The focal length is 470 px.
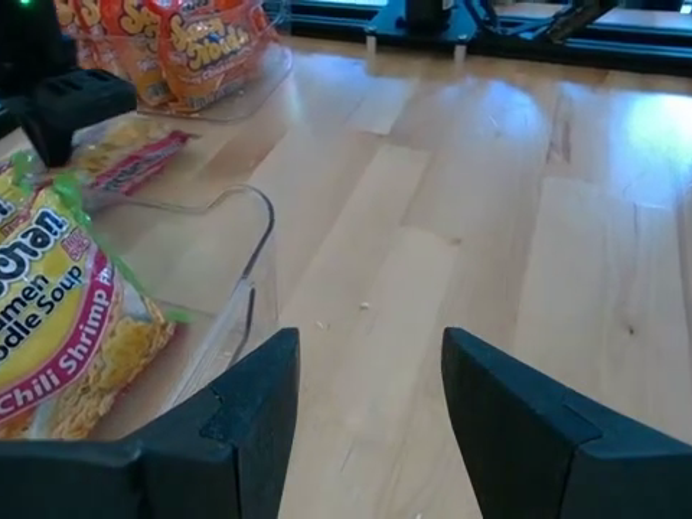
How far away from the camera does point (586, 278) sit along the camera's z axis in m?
0.318

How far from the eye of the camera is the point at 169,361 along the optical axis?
0.282m

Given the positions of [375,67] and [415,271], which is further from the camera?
[375,67]

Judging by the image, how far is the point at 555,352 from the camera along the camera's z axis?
0.281 metres

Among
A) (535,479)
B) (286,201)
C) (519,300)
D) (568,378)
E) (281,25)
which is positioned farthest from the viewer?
(281,25)

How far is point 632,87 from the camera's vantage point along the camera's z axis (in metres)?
0.491

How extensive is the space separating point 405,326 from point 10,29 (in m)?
0.317

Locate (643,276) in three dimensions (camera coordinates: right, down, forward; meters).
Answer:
(0.198, 0.011, 0.318)

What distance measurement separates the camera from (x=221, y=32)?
45.0 centimetres

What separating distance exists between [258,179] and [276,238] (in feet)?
0.257

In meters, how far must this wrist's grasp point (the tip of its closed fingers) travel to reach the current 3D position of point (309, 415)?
0.163

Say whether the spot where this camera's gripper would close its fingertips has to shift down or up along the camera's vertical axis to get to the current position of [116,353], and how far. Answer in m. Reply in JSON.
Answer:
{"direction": "down", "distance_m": 0.028}

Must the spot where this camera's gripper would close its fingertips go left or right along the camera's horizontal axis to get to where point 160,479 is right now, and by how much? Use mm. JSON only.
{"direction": "left", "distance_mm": 20}

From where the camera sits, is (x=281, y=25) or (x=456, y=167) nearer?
(x=456, y=167)

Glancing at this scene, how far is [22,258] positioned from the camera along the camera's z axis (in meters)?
0.196

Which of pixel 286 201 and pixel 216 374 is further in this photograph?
pixel 286 201

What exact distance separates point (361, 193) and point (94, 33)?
0.331m

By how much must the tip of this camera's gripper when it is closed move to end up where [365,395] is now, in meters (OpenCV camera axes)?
(0.005, 0.057, 0.155)

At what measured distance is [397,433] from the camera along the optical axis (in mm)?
249

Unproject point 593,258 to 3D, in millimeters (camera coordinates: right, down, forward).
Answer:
(171, 0, 330)

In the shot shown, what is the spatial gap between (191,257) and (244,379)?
0.286 meters

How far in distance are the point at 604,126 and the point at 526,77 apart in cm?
11.1

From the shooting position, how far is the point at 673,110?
0.457m

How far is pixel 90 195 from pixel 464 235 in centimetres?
31.8

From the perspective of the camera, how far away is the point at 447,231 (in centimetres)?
35.3

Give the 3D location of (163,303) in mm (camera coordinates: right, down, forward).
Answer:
(-125, 30, 314)

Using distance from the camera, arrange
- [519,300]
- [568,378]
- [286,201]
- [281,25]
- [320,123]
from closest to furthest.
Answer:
[568,378], [519,300], [286,201], [320,123], [281,25]
